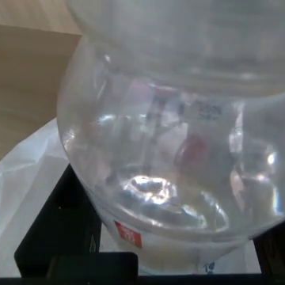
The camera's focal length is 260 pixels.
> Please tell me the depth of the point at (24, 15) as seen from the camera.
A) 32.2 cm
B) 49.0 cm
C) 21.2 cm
B
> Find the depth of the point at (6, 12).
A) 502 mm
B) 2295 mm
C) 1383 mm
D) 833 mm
A
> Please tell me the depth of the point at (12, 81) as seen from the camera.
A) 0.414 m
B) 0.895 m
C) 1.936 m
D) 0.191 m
A
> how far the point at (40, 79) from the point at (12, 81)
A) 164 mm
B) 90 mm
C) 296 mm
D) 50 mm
D
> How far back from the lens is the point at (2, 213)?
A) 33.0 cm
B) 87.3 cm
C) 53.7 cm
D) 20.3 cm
D
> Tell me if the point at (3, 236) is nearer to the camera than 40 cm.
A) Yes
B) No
A
